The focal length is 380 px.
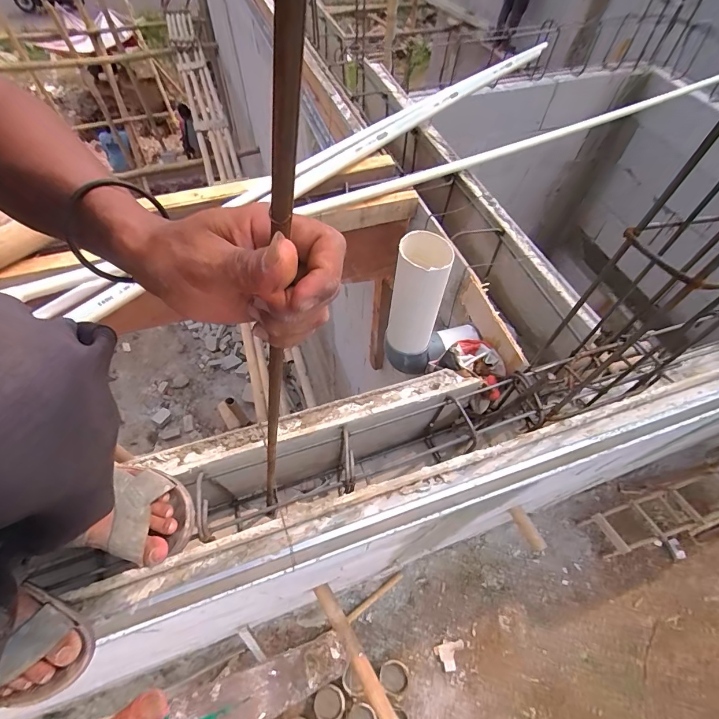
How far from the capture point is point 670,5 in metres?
1.489

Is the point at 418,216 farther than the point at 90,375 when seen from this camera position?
Yes

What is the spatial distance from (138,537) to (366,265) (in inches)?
29.10

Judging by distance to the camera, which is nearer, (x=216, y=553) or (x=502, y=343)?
(x=216, y=553)

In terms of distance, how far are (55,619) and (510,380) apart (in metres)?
0.675

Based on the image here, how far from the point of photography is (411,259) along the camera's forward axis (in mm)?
519

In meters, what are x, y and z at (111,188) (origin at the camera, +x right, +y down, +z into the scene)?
(-0.152, -0.104, 0.234)

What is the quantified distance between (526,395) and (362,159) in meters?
0.656

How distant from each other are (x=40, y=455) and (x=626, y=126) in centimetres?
238.1

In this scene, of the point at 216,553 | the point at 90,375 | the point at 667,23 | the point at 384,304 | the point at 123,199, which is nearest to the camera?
the point at 90,375

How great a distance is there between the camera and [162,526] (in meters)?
0.485

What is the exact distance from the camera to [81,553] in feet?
2.129

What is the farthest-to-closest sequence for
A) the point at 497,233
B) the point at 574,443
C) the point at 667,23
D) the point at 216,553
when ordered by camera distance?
the point at 667,23, the point at 497,233, the point at 574,443, the point at 216,553

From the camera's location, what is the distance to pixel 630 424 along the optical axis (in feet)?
2.069

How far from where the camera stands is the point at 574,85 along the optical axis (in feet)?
5.180

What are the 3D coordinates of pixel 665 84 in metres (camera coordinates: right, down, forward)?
(1.365, -1.228, 1.705)

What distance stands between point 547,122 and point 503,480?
169.3 centimetres

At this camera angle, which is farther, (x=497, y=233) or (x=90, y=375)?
(x=497, y=233)

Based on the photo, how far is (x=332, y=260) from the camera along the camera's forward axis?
0.598 ft

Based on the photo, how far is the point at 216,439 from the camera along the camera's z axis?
57.9 centimetres

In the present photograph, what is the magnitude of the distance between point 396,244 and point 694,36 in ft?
5.993

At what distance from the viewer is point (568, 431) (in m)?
0.606

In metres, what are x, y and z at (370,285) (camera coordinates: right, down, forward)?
(0.045, -0.294, 1.514)
